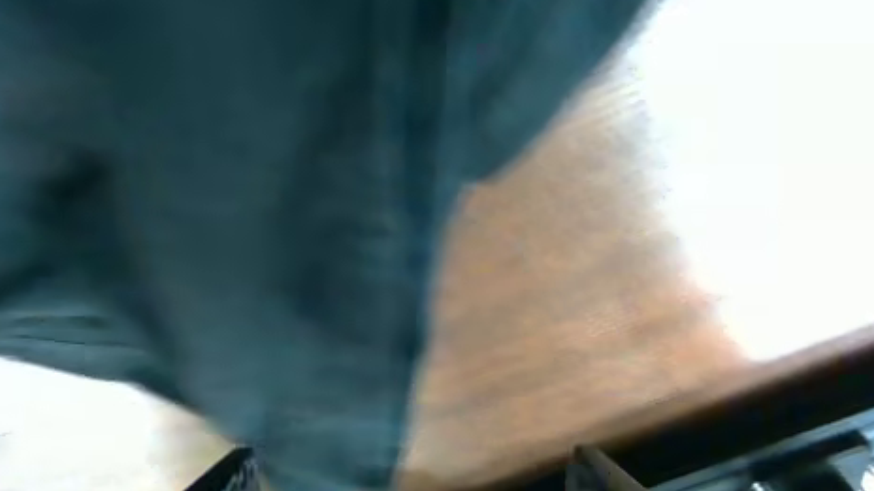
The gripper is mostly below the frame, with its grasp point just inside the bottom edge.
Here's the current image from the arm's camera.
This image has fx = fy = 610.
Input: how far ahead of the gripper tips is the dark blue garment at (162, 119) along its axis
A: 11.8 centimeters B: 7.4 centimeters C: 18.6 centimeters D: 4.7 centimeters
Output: D
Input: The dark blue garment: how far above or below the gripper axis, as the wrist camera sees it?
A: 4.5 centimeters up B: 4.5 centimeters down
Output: A
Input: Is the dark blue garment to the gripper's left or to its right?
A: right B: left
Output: B
